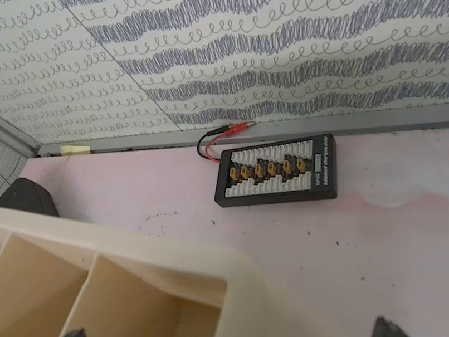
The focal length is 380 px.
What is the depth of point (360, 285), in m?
0.341
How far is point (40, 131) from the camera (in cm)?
72.7
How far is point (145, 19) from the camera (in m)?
0.411
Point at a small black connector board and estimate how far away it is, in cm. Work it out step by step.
Position in the image: (286, 171)
Edge pixels: (218, 175), (335, 166)
Size in the image = sqrt((335 - 218)**2 + (175 - 166)**2) = 117 px
Physical size ~ 14.2 cm
Depth = focal length * physical size / size in the image = 380 * 14.2 / 117 = 46.1 cm
